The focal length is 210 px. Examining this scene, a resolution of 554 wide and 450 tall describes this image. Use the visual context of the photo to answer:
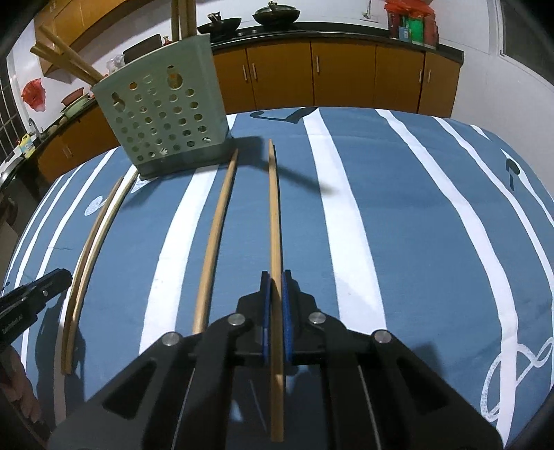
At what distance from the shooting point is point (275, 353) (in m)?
0.102

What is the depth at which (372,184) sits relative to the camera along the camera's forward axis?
0.597 feet

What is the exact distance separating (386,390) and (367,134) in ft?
0.907

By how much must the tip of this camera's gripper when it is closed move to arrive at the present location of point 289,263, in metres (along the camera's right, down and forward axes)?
(0.008, -0.011, 0.012)

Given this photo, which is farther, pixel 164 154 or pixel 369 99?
pixel 369 99

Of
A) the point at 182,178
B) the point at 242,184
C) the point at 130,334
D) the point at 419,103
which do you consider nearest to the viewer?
the point at 130,334

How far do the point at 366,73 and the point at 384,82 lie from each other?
14.5 cm

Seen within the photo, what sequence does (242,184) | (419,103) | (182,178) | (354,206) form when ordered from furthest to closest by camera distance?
(419,103)
(182,178)
(242,184)
(354,206)

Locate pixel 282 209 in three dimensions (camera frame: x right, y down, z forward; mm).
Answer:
(6, -13, 173)

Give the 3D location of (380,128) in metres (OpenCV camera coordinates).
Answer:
(0.148, -0.138, 0.254)

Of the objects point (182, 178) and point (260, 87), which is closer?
point (182, 178)

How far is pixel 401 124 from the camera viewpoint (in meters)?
0.264

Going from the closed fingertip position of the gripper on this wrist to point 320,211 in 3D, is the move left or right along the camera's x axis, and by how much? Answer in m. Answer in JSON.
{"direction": "right", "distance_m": 0.034}

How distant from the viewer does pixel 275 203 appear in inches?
6.88

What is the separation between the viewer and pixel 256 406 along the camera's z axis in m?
0.085

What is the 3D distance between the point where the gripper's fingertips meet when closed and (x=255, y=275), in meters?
0.018

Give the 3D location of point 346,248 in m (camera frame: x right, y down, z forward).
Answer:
(0.050, 0.016, 0.144)

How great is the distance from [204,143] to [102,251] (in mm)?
161

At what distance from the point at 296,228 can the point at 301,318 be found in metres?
0.085

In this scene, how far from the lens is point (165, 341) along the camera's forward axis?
0.062 m

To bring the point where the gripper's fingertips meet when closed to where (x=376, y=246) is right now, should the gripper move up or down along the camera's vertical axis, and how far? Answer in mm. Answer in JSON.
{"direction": "up", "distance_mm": 22}

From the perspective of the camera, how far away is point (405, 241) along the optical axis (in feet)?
0.459

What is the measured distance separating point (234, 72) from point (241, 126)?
1.111m

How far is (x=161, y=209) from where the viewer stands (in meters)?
0.192

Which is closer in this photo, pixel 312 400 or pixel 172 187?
pixel 312 400

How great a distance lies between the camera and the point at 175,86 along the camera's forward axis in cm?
15.1
